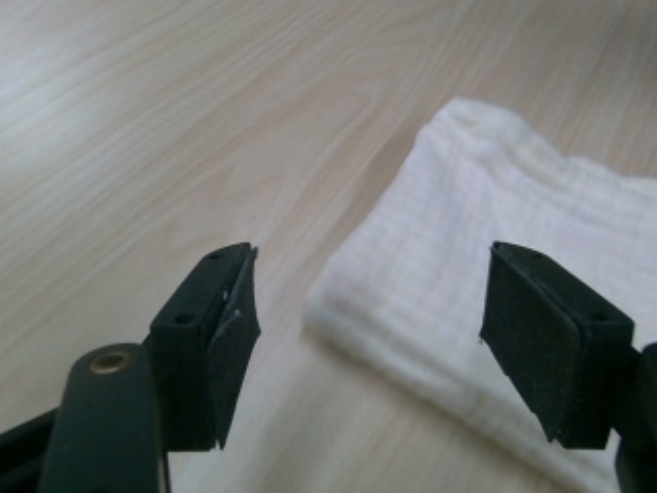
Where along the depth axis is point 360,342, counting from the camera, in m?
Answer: It's about 0.171 m away.
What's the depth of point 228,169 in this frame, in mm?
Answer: 210 mm from the camera.
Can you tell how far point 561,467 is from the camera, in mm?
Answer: Roughly 154 mm from the viewpoint.
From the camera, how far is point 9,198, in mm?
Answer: The depth is 190 mm.
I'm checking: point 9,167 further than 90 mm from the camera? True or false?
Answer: True
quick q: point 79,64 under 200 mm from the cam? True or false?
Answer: False
